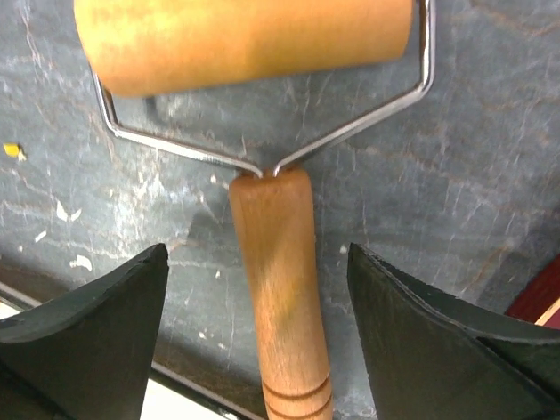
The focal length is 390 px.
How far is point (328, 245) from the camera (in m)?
0.160
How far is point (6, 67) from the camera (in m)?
0.156
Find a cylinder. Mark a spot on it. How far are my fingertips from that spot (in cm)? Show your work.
Where the fingertips would meet: at (257, 252), depth ≈ 14.9 cm
Cylinder: at (169, 42), depth ≈ 11.2 cm
Forward = object depth - fingertip depth = 11.2 - 14.9 = -3.7 cm
Right of the fingertips ≈ -2.6 cm
Down from the fingertips ≈ -6.6 cm
Distance = sqrt(forward^2 + right^2 + down^2) = sqrt((-3.7)^2 + (-2.6)^2 + (-6.6)^2) = 8.0 cm
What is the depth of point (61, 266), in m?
0.179
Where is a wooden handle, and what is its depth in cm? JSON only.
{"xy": [271, 199], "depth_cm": 13.2}
